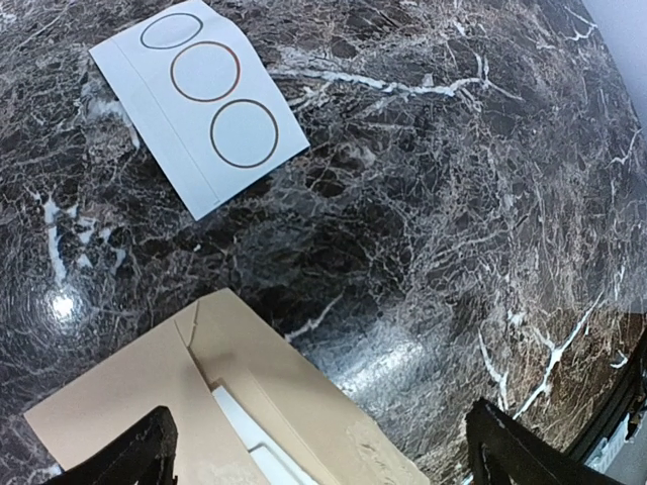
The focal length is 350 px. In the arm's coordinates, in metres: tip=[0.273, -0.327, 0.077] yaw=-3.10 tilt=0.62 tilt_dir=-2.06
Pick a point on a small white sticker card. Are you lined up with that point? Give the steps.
Small white sticker card: at (198, 101)
Where the gripper would land if lowered straight down: (276, 377)
Offset right in the picture ≈ -0.039 m
Offset up in the picture ≈ 0.124 m
Picture right, in the arm's axes = (cos(yaw), sin(yaw)) = (cos(-3.10), sin(-3.10)) = (-0.999, -0.042)
Picture up, in the arm's axes = (-sin(yaw), cos(yaw)) = (0.042, -0.999)
Move = offset right × picture right + offset up × picture up = -0.039 × (-0.999, -0.042) + 0.124 × (0.042, -0.999) = (0.044, -0.122) m
Goal = tip + move = (0.273, -0.327) + (0.044, -0.122) = (0.317, -0.449) m
Distance to move = √(0.044² + (-0.122)²) = 0.130 m
Lined up (within 0.02 m)? 0.130 ≥ 0.02, so no
